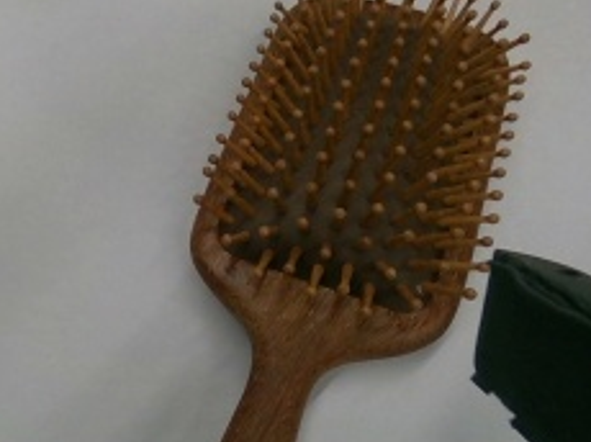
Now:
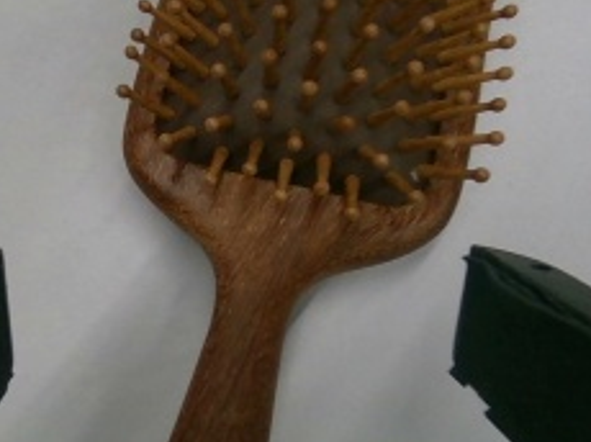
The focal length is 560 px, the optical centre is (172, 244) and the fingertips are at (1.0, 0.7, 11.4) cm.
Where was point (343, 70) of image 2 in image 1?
[367, 203]
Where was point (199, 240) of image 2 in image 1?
[243, 320]
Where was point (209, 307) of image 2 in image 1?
[245, 375]
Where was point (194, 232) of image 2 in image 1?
[239, 314]
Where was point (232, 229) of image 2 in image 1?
[270, 315]
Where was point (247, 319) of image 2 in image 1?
[276, 387]
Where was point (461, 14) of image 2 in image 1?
[464, 170]
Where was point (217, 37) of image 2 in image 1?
[273, 167]
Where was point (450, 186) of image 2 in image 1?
[449, 301]
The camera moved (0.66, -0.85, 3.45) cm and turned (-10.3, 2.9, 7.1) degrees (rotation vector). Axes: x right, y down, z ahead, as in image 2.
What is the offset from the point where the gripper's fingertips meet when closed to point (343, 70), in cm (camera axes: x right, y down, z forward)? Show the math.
Match in image 1: (367, 203)
Lens distortion: small
With the camera's turn undone = (367, 203) rotated by (10.3, -2.9, -7.1) degrees = (329, 78)
Parallax in x = 329 - 343 = -14 px
Pixels from centre = 329 - 172 = 157 px
Depth = (focal length * move right - pixels from centre * move ahead) / parallax = (560 * 0.66 - 157 * 3.45) / (-14) = (369.6 - 541.65) / (-14) = -172.05 / (-14) = 12.3 cm
Right of the camera = (x - centre x) * depth / focal length = (343 - 172) * 12.3 / 560 = 3.8 cm
Down from the camera = (y - centre y) * depth / focal length = (70 - 244) * 12.3 / 560 = -3.8 cm
From the fingertips = (right, down, depth) - fingertips = (3.8, -3.8, 12.3) - (1.0, 0.7, 11.4) = (2.8, -4.5, 0.9) cm
Between the fingers? no
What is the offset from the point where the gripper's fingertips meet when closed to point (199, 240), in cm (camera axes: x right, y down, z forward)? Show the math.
Match in image 1: (243, 320)
Lens distortion: small
With the camera's turn undone = (243, 320) rotated by (10.3, -2.9, -7.1) degrees = (216, 211)
Parallax in y = 211 - 240 = -29 px
Pixels from centre = 211 - 244 = -33 px
Depth = (focal length * move down - pixels from centre * move ahead) / parallax = (560 * (-0.85) - (-33) * 3.45) / (-29) = (-476 - (-113.85)) / (-29) = -362.15 / (-29) = 12.5 cm
Right of the camera = (x - centre x) * depth / focal length = (199 - 172) * 12.5 / 560 = 0.6 cm
Down from the camera = (y - centre y) * depth / focal length = (240 - 244) * 12.5 / 560 = -0.1 cm
From the fingertips = (right, down, depth) - fingertips = (0.6, -0.1, 12.5) - (1.0, 0.7, 11.4) = (-0.4, -0.8, 1.1) cm
Between the fingers? maybe
